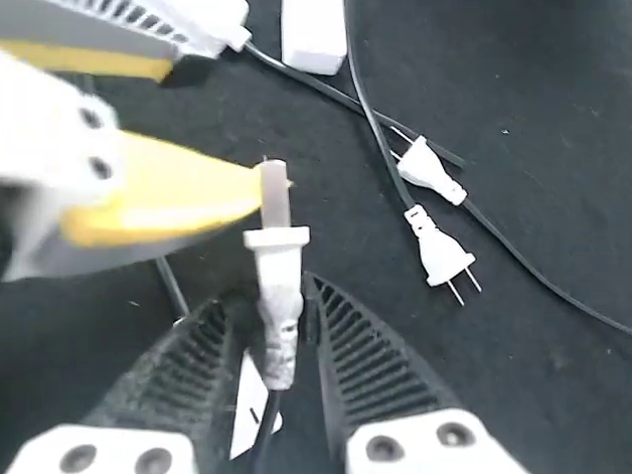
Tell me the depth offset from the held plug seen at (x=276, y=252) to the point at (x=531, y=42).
17.5 centimetres
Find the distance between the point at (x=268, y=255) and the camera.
11.0 centimetres
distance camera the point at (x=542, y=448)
21.9 centimetres
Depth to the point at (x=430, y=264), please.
22.0 centimetres
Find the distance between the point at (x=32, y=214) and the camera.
7.5 centimetres
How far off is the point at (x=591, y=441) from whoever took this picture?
22.7 centimetres
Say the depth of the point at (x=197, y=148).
21.2 centimetres
